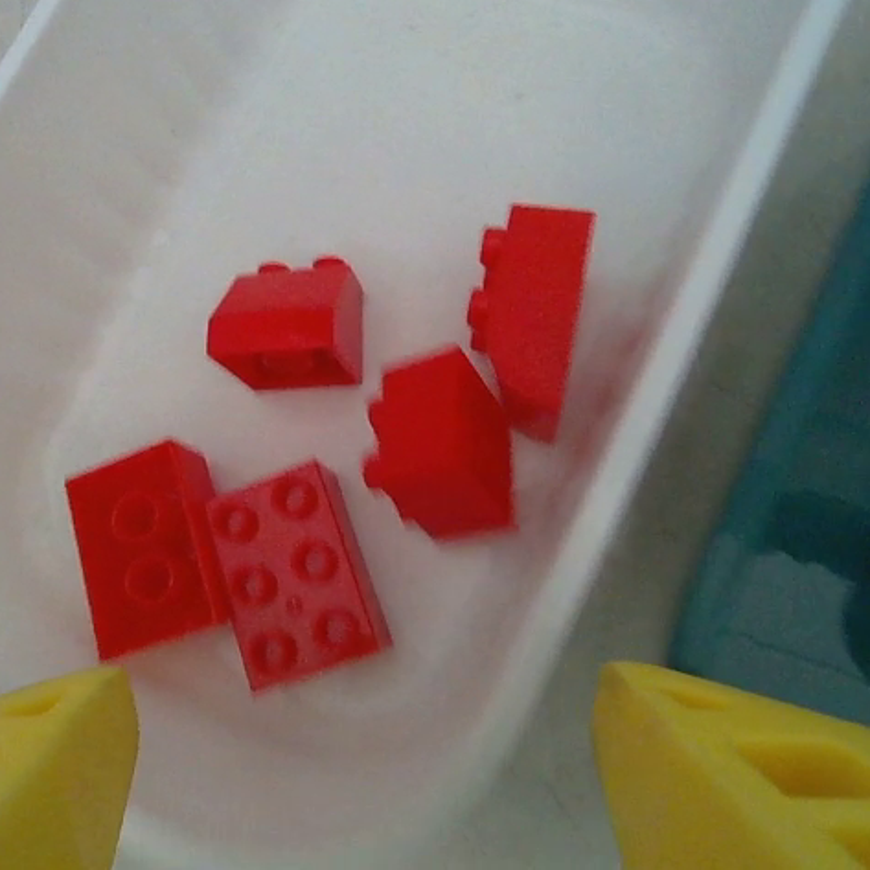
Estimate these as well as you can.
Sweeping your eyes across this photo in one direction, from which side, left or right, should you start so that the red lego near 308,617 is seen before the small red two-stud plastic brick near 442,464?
left
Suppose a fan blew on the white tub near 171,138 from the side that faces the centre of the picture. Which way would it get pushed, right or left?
left
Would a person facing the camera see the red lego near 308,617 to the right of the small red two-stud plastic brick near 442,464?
yes
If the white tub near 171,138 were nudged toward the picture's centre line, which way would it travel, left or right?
right
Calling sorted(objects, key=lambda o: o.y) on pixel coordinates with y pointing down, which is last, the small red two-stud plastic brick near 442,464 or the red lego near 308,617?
the red lego
